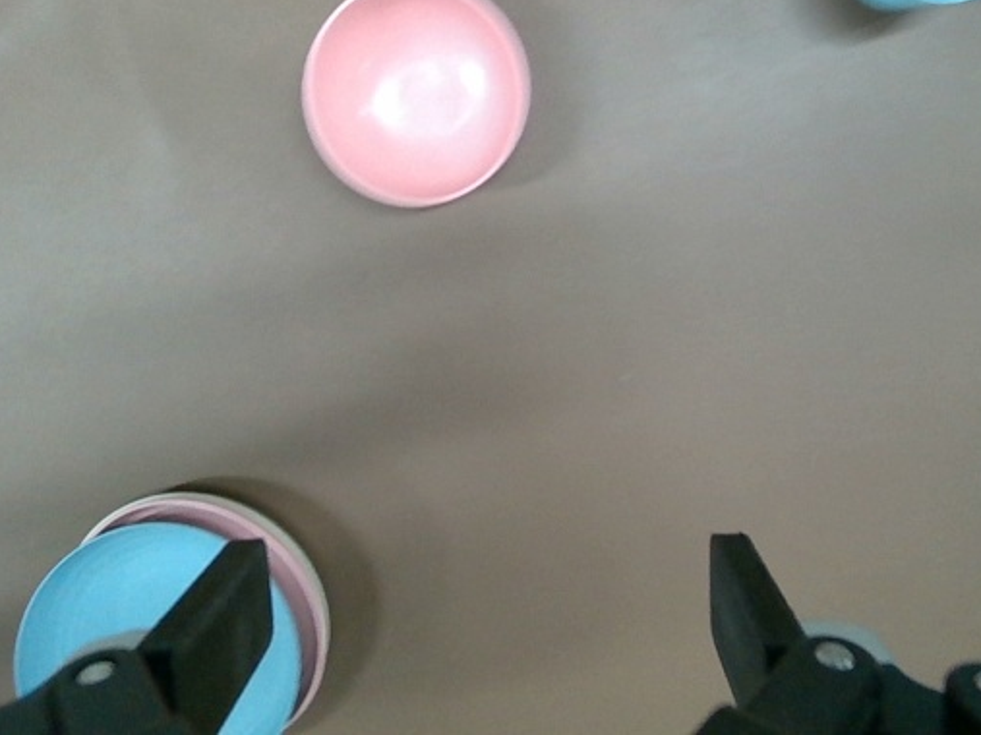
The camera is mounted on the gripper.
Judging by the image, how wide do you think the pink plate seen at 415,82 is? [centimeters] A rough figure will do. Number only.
14

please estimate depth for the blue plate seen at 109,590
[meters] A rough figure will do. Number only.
0.51

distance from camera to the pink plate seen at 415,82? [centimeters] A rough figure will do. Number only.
49

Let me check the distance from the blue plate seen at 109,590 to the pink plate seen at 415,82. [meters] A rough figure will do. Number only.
0.40

